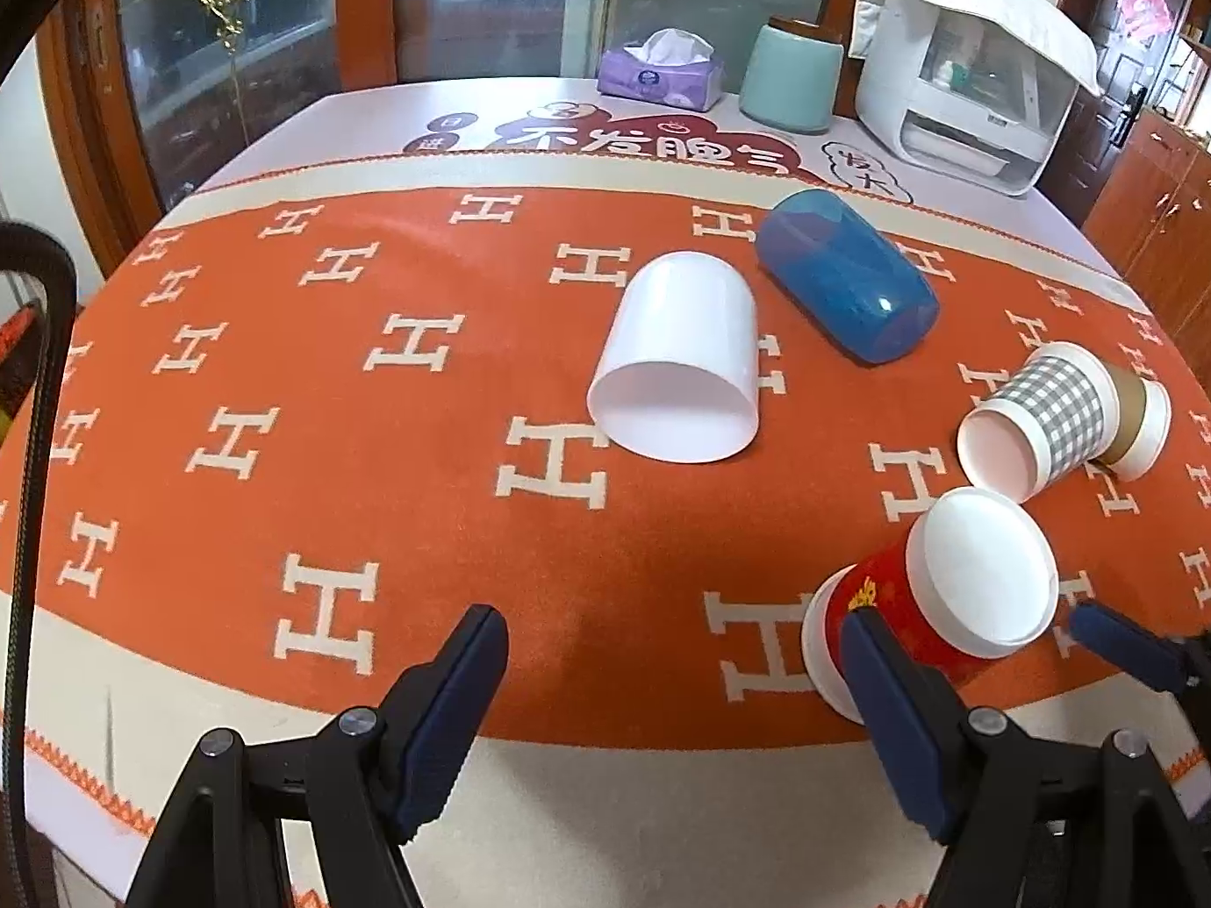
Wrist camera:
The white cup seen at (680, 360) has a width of 0.07 meters.
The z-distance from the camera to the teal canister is 0.50 meters.
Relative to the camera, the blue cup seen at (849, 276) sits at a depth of 0.28 meters.
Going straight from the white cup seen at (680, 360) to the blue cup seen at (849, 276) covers 0.14 meters.
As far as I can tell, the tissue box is 0.51 meters from the camera.
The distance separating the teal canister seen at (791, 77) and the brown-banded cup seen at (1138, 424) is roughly 0.52 meters.
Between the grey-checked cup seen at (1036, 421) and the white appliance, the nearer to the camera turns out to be the grey-checked cup.
